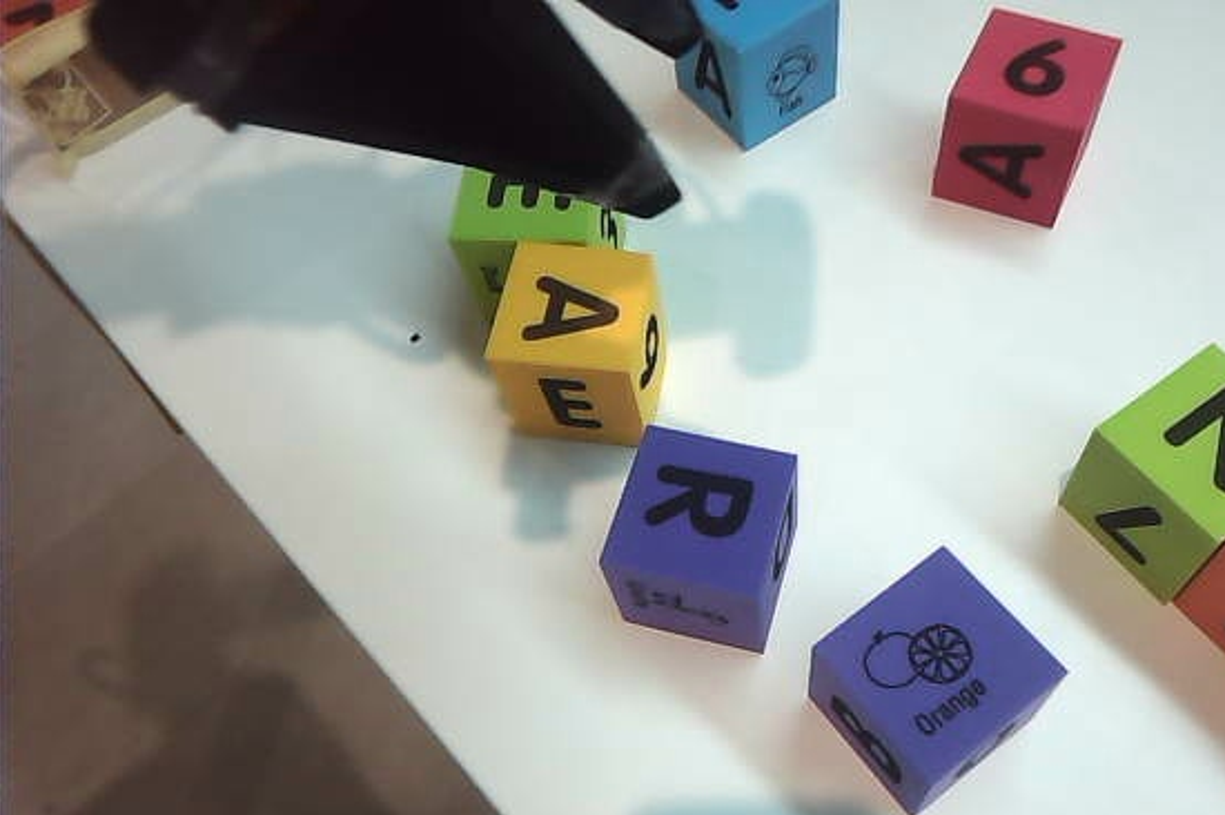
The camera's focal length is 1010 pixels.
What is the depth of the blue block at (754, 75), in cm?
44.0
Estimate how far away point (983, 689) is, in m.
0.285
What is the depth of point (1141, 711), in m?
0.328
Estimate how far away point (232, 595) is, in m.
1.197
